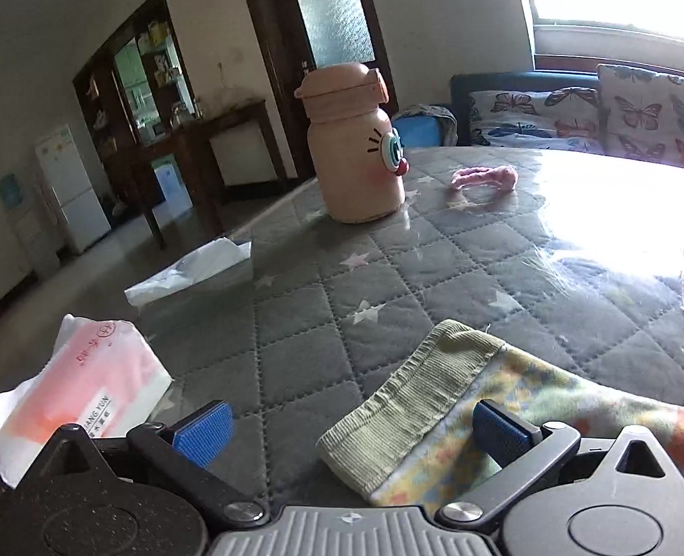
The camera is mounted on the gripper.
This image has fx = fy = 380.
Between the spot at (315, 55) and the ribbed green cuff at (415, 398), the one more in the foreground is the ribbed green cuff at (415, 398).
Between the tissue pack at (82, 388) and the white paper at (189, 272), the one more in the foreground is the tissue pack.
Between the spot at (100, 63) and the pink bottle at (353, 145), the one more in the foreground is the pink bottle at (353, 145).
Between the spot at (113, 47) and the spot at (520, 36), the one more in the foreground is the spot at (520, 36).
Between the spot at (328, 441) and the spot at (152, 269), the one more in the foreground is the spot at (328, 441).
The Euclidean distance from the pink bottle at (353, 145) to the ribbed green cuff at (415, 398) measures 240mm.
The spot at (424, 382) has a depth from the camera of 168mm.
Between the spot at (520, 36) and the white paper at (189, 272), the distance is 1904mm.
